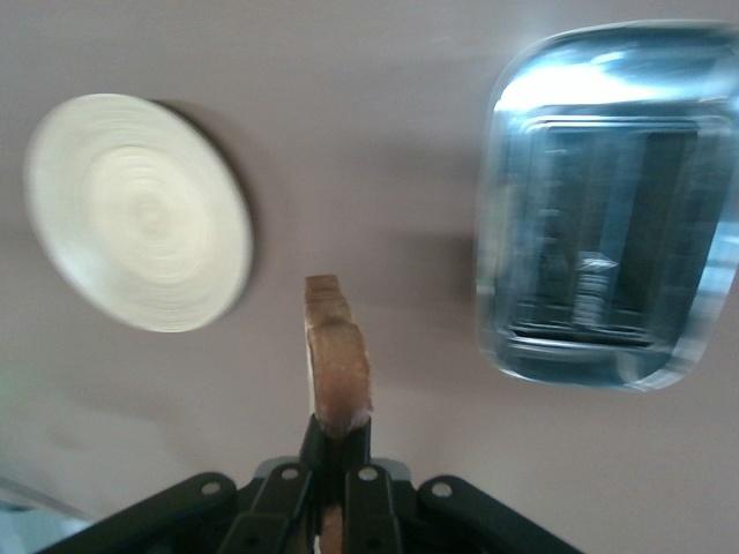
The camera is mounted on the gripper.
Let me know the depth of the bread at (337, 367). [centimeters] 13.9 centimeters
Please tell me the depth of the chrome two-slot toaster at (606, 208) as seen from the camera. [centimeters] 29.9 centimeters
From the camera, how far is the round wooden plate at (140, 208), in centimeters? 58.0 centimeters
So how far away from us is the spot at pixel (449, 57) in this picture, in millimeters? 440 millimeters
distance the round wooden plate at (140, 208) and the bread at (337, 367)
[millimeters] 542 millimeters
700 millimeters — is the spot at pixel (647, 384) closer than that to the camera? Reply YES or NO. YES
